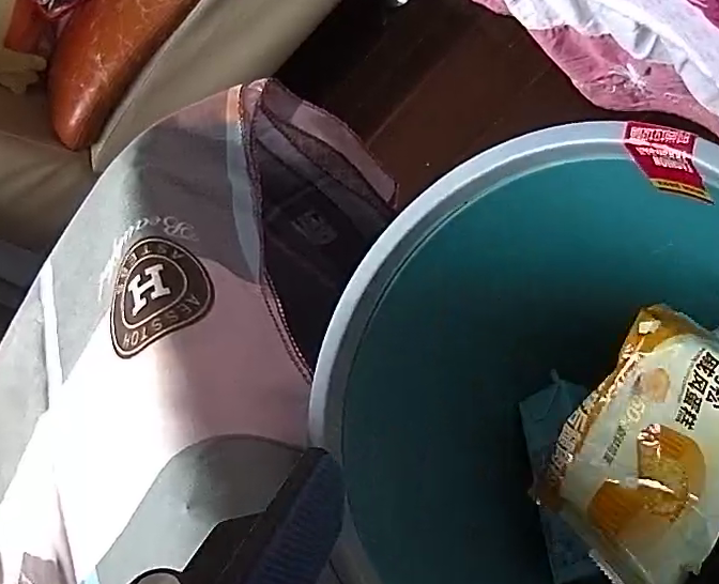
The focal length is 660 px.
Q1. I'm checking: the table located at (128, 389) further than 160 mm from the camera? True or false?
A1. true

Q2. Work out which of the wrapper located at (642, 463) and pixel (434, 375) is closer to the camera.
A2. Looks like the wrapper located at (642, 463).

Q3. Estimate the camera's range to the sofa located at (55, 67). No need to be exact.
A3. It's about 1150 mm away.

Q4. What distance separates the bin located at (385, 412) from the camera? No need to be exact.
A4. Close to 324 mm.

Q5. Quick check: how far is the sofa located at (55, 67) from pixel (695, 456)? No need to be exact.
A5. I get 1282 mm.

Q6. Which one is closer to the lens, pixel (248, 426) or pixel (695, 456), in this image?
A6. Closer: pixel (695, 456)

Q7. Could you work out the distance between the bin located at (385, 412) and the wrapper located at (642, 463)? No need to be exact.
A7. It's about 127 mm.

